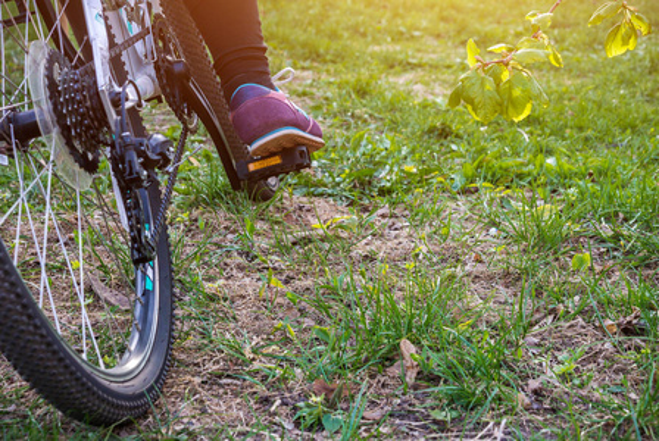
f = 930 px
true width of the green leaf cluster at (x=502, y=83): 0.14 m.
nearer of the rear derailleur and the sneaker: The rear derailleur.
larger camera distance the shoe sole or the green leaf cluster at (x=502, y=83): The shoe sole.
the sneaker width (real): 0.10 m.
